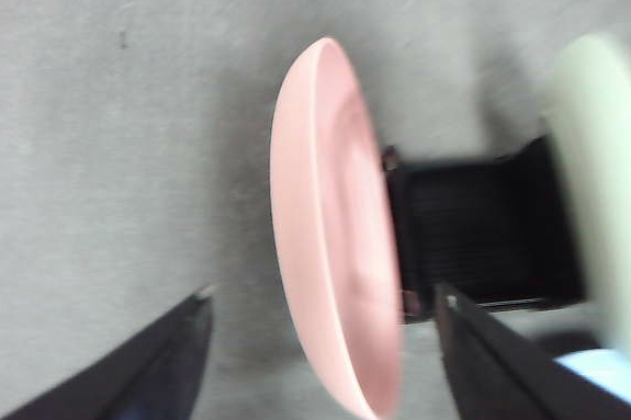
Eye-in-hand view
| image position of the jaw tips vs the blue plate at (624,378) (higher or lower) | Higher. |
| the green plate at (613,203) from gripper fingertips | 14.9 centimeters. |
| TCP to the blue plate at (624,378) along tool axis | 17.5 centimeters. |
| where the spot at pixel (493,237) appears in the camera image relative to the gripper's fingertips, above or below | Above. |
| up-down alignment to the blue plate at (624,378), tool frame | 18.2 centimeters down. |
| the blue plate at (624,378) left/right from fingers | 20.9 centimeters to the right. |
